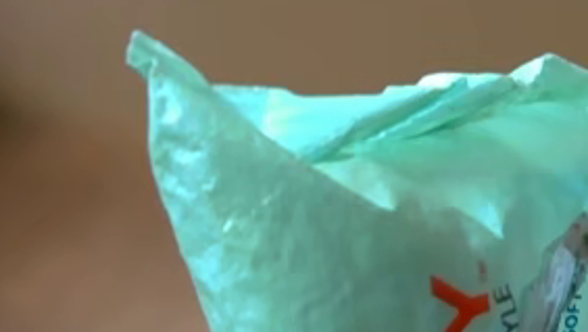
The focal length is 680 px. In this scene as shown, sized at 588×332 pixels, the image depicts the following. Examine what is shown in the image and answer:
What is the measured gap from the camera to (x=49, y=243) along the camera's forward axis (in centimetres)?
62.6

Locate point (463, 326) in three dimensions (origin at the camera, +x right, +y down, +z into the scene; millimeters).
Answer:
(16, 15, 62)

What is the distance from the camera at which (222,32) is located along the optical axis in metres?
0.506

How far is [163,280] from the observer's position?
52.4 cm

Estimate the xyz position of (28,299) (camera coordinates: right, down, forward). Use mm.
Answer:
(-208, 108, 573)

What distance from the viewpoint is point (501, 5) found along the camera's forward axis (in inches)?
13.06

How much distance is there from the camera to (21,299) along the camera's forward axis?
1.891 feet

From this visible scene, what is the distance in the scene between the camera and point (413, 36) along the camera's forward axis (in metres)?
0.386

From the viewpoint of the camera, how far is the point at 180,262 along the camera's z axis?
1.752ft

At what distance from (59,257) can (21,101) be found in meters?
0.326

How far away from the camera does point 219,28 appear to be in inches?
19.83

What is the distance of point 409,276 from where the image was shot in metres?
0.059

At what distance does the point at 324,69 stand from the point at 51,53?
361 mm

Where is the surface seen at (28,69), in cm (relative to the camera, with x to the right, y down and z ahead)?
(-27.3, -9.7, 78.5)
